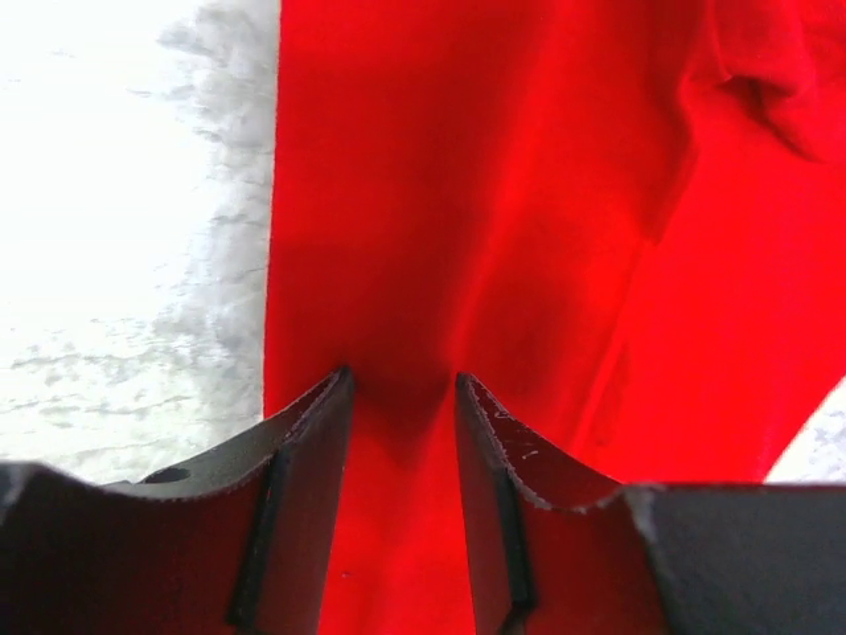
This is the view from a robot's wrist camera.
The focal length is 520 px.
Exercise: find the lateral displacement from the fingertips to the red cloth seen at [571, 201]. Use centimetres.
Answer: Right by 5 centimetres
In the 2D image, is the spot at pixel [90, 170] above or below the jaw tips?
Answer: Above
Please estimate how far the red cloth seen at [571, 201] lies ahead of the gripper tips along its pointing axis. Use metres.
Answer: 0.03 metres
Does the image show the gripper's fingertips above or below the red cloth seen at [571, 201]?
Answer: Below
